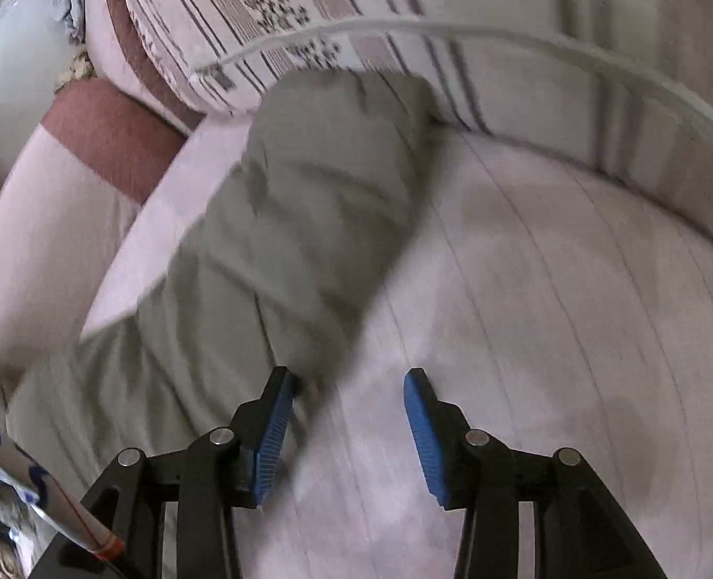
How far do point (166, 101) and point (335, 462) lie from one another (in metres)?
0.437

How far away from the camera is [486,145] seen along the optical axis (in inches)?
6.12

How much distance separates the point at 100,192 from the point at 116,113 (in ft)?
0.348

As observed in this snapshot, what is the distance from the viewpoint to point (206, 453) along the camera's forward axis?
0.217ft

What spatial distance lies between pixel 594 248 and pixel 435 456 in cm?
11.2

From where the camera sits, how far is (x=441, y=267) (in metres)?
0.143

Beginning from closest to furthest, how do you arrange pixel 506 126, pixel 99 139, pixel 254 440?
pixel 254 440
pixel 506 126
pixel 99 139

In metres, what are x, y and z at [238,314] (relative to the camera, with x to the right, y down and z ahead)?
(-0.055, 0.012, 0.143)

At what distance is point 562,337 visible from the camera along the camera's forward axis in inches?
4.30

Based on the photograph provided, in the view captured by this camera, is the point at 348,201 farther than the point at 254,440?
Yes

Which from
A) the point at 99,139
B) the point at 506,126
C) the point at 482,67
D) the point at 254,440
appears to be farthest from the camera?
the point at 99,139

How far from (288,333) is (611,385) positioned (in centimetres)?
13.7

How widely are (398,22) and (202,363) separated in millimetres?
199

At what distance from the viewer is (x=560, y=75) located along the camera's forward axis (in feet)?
0.304

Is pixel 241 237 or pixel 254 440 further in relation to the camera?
pixel 241 237

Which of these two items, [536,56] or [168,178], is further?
[168,178]

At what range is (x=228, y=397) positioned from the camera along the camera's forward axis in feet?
0.431

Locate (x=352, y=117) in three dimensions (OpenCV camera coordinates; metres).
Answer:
(-0.001, -0.086, 0.144)

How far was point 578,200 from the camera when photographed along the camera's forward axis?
12.2cm

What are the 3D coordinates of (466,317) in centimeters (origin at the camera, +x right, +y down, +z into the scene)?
(4.7, 1.2, 13.1)

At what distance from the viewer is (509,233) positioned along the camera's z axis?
0.441 feet

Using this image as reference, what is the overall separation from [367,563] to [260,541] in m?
0.061

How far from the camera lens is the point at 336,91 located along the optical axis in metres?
0.150
